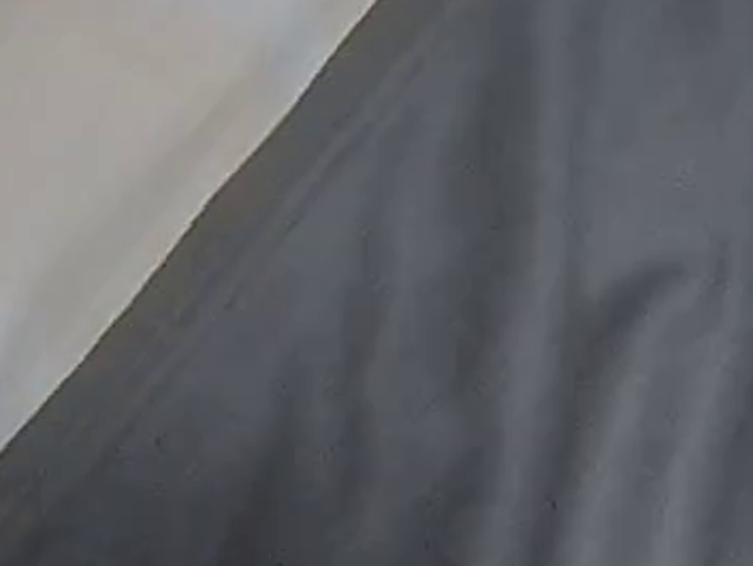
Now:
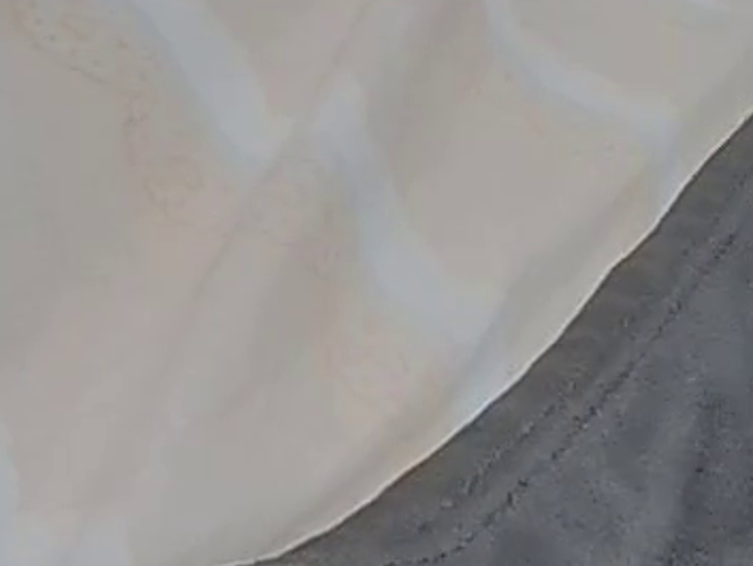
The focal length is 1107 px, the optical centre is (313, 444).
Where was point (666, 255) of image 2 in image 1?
[269, 173]
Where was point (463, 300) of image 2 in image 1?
out of view
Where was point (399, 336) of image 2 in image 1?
out of view
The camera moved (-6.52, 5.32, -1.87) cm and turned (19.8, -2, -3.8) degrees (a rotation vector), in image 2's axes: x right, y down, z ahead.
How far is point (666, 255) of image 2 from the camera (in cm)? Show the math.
In image 1: (269, 173)
Lens distortion: too large to triangulate
Depth ≈ 19.8 cm
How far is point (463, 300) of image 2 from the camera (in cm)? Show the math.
In image 1: out of view, so can't triangulate
Depth ≈ 17.3 cm
